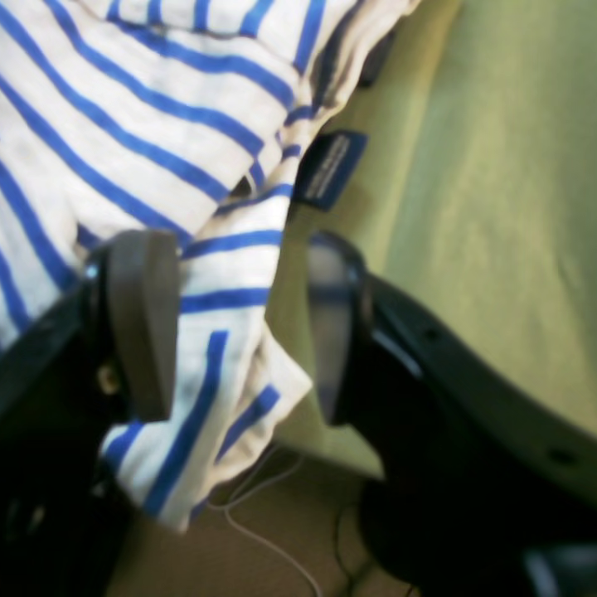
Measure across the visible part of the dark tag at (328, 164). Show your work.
Real span ≈ 3.3 cm
Opposite edges: (308, 204), (346, 130)
Span in pixels = √((346 - 308)² + (204 - 130)²) = 83 px
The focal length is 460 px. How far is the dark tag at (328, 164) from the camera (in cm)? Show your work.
Distance = focal length · real span / span in pixels = 460 · 3.3 / 83 = 18.3 cm
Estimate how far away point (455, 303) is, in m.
0.172
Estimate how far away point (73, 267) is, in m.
0.141
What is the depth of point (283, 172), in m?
0.157
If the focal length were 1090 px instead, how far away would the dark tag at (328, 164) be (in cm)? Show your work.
Distance = focal length · real span / span in pixels = 1090 · 3.3 / 83 = 43.3 cm
